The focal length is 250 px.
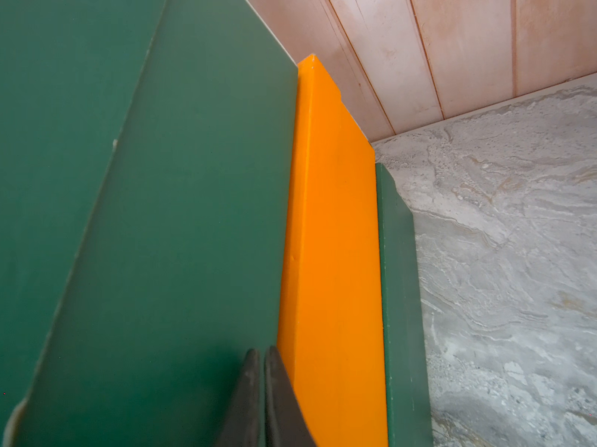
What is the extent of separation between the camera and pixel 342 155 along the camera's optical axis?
0.192 metres

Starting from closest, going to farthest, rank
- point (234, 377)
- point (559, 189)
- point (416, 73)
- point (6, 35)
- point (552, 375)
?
1. point (6, 35)
2. point (234, 377)
3. point (552, 375)
4. point (559, 189)
5. point (416, 73)

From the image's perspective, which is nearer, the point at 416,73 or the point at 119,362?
the point at 119,362

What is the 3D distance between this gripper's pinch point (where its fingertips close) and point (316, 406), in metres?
0.050

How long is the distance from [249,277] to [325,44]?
1.048 ft

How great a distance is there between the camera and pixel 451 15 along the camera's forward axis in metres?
0.280

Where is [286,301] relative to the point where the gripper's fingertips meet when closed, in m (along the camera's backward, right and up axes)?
(-0.030, 0.006, 0.014)

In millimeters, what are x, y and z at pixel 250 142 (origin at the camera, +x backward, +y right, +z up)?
(-121, -24, 37)

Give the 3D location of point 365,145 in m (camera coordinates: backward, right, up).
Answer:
(-0.240, 0.059, 0.067)

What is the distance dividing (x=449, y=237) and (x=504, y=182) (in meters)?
0.076

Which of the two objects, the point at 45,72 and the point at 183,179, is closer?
the point at 45,72

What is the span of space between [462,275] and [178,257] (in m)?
0.309

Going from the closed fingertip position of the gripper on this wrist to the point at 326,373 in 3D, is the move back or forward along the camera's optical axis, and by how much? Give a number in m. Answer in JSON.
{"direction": "forward", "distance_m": 0.041}

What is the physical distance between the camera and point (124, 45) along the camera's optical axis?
0.241ft

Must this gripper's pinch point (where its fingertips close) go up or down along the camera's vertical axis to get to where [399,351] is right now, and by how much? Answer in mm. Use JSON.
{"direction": "down", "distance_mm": 48}

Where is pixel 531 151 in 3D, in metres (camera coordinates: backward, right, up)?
(-0.302, 0.243, 0.071)

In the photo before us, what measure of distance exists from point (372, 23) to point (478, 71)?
0.139m

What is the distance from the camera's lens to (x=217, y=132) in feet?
0.338

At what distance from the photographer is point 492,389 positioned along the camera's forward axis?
25.8 cm

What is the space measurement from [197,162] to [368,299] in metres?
0.153

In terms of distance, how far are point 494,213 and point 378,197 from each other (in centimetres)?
14.6

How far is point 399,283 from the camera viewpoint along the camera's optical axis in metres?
0.250

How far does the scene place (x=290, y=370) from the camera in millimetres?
115

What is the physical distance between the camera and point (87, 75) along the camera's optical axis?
0.063m

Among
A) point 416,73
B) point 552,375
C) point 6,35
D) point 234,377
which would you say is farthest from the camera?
point 416,73

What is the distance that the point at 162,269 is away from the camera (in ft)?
0.249

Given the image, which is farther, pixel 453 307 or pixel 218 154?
pixel 453 307
